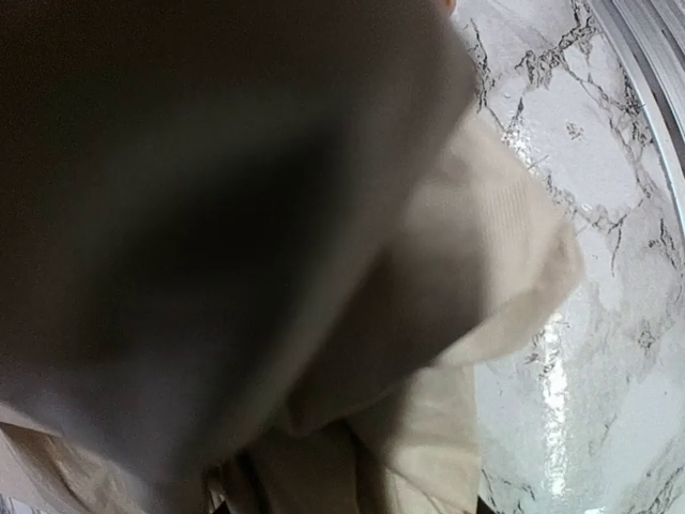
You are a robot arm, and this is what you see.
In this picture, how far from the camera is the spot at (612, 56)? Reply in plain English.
The camera is separated from the spot at (612, 56) by 0.104 m.

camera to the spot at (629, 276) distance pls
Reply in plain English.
The z-distance from the camera to the spot at (629, 276) is 0.093 m.

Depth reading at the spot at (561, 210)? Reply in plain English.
The spot at (561, 210) appears at a camera distance of 0.101 m.

